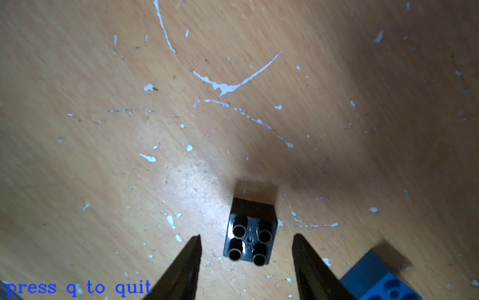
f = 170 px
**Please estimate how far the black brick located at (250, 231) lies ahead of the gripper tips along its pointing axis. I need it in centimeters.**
~1.1 cm

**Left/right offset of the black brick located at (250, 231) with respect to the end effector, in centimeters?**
Right by 0.4 cm

